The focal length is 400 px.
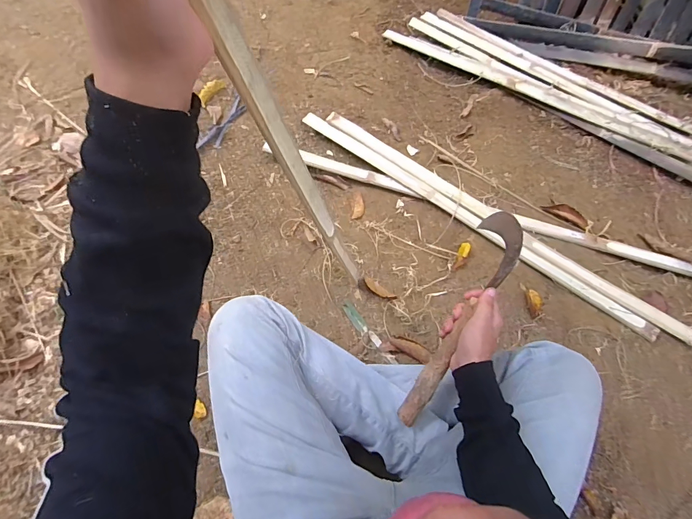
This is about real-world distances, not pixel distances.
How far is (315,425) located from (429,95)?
3.094 ft

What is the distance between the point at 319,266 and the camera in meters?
0.849

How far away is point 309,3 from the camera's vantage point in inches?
49.33

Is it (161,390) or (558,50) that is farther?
(558,50)

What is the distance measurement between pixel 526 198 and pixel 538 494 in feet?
2.110

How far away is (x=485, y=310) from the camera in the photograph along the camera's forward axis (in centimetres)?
53.9

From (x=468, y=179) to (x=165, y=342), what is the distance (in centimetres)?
82.3

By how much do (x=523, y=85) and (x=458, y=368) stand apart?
87.4 cm

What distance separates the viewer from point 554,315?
2.613 ft

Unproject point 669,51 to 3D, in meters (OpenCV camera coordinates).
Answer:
(0.882, -0.567, 1.078)

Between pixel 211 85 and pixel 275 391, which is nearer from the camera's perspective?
pixel 275 391

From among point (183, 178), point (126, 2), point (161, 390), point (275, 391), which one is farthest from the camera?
point (275, 391)

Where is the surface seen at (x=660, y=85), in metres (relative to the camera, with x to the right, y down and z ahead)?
(0.867, -0.478, 1.089)

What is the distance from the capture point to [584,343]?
2.510 ft

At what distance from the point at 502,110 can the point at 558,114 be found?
142 mm

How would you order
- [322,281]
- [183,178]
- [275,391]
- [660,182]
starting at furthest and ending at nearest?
1. [660,182]
2. [322,281]
3. [275,391]
4. [183,178]

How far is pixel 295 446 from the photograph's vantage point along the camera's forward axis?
0.514 m

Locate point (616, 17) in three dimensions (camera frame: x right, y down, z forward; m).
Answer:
(0.749, -0.669, 1.095)

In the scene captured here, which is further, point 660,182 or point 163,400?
point 660,182

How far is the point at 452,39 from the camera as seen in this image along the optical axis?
1190 millimetres

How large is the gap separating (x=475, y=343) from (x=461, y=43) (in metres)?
1.006

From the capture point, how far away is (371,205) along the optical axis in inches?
36.11

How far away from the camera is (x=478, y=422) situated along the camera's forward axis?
1.673ft
